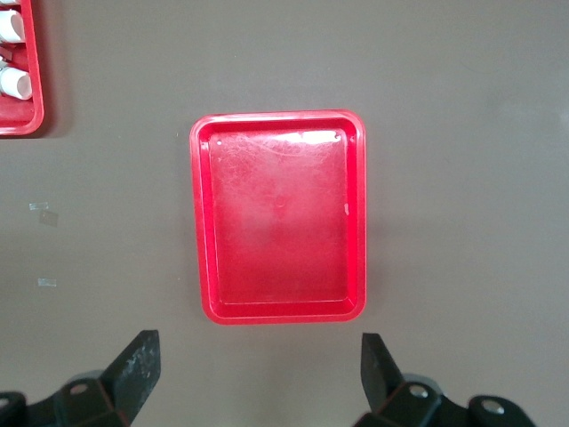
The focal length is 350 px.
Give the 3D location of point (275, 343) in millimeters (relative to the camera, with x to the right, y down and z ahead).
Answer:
(-20, 224, 597)

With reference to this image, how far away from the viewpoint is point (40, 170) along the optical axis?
55.8 centimetres

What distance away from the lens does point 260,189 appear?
1.827 ft

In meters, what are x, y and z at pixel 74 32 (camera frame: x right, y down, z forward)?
(-0.329, -0.282, 0.527)

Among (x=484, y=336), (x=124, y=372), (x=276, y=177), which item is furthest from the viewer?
(x=484, y=336)

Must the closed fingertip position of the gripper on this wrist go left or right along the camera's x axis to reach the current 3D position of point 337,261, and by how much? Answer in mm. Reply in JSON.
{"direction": "right", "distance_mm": 95}

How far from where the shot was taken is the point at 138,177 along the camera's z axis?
0.558m

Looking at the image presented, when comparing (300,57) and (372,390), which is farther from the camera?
(300,57)

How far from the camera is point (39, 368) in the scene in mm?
609

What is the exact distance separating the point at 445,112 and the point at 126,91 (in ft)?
1.653

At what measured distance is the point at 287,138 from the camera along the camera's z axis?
54.5 cm

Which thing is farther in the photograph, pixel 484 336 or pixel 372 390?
pixel 484 336

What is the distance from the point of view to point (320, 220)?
563mm

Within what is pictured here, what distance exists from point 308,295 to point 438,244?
0.762ft

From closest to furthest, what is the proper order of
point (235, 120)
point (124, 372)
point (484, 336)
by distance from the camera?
point (124, 372) < point (235, 120) < point (484, 336)

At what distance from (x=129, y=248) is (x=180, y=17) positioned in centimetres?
37.7

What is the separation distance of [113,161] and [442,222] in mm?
546

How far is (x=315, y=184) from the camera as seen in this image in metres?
0.555

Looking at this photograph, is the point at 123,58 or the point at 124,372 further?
the point at 123,58

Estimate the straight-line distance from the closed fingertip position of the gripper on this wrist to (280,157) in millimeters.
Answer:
414

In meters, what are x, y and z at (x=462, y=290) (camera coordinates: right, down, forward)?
(0.298, 0.128, 0.579)

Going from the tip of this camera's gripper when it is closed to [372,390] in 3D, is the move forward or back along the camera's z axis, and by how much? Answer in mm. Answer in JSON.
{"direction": "back", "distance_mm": 35}

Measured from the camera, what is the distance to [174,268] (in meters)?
0.580

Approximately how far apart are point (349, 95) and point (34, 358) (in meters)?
0.706

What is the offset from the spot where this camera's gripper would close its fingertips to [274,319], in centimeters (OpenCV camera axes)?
(-1.0, 11.0, 39.4)

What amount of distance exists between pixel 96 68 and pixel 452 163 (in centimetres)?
58.3

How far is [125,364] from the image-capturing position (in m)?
0.121
